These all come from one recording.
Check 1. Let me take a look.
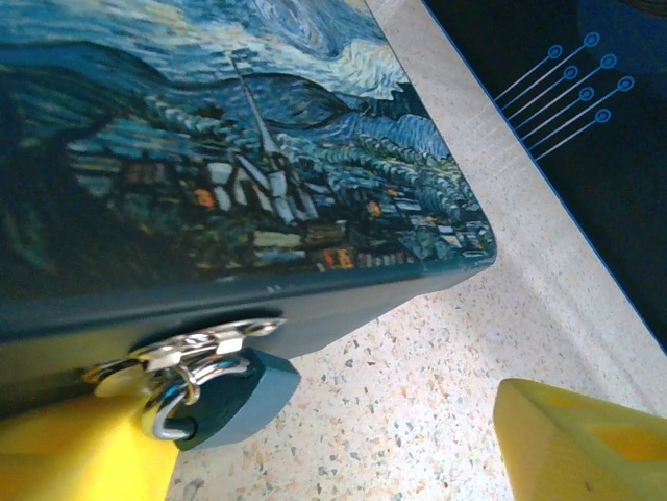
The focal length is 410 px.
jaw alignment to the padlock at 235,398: Left by 2.1 cm and up by 0.8 cm
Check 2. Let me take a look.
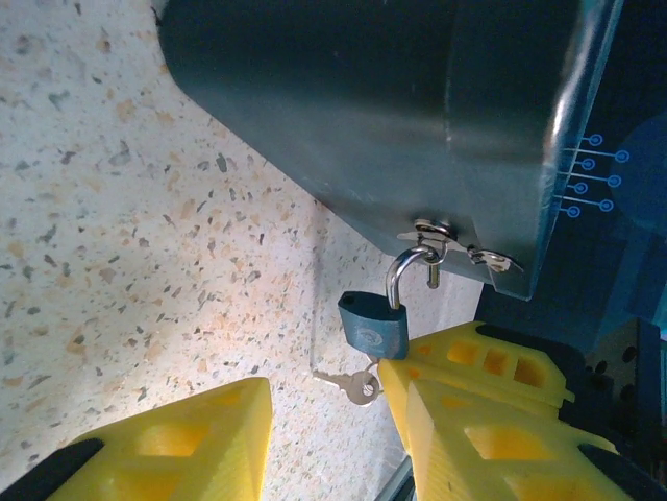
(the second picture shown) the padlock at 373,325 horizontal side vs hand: Right
